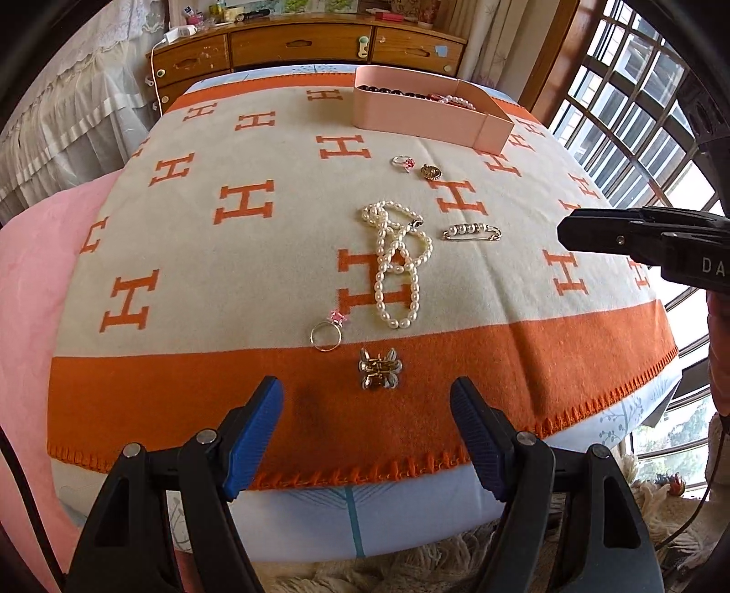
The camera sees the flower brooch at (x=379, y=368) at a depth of 135 millimeters.
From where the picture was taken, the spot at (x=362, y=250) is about 180 millimeters away.
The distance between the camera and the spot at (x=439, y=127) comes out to 245 millimeters.
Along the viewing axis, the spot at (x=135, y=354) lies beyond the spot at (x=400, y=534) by 24 millimeters.
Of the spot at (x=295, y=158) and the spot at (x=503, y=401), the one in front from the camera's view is the spot at (x=503, y=401).
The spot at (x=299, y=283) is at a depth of 165 millimeters.
